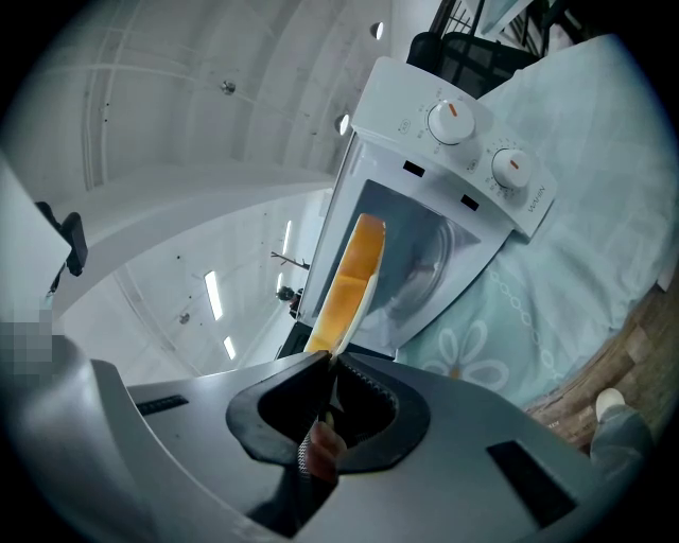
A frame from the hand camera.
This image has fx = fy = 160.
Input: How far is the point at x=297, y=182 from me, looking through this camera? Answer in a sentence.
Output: Its depth is about 8.2 ft.
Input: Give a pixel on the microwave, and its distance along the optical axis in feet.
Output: x=451, y=147, 0.3 ft
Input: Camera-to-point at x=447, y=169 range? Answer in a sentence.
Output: It's about 0.4 ft away.
